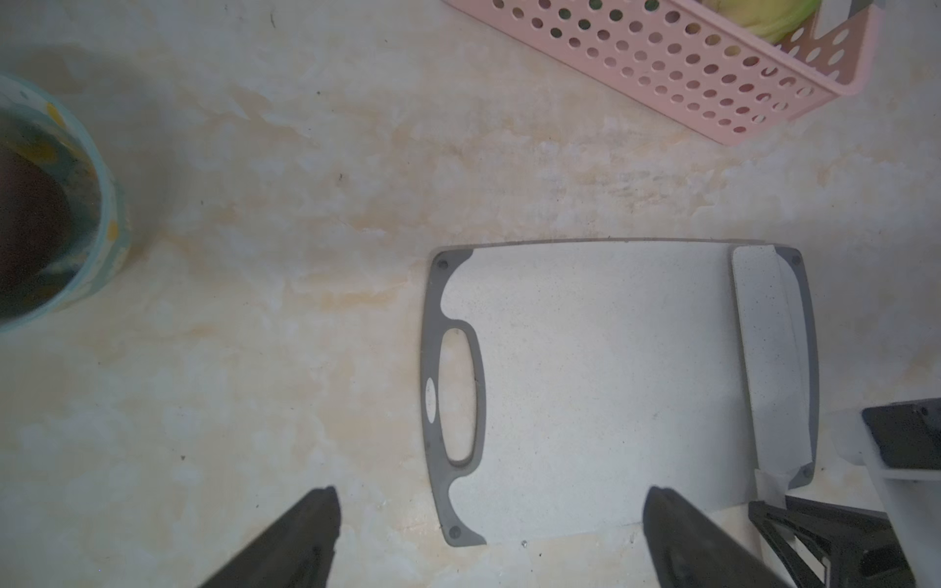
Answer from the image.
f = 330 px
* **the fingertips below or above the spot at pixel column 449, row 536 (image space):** above
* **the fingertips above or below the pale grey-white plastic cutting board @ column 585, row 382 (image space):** below
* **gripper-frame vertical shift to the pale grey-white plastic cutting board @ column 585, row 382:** 7.6 centimetres down
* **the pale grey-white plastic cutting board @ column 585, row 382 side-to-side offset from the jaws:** 8.3 centimetres to the right
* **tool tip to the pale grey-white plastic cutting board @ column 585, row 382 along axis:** 13.5 centimetres
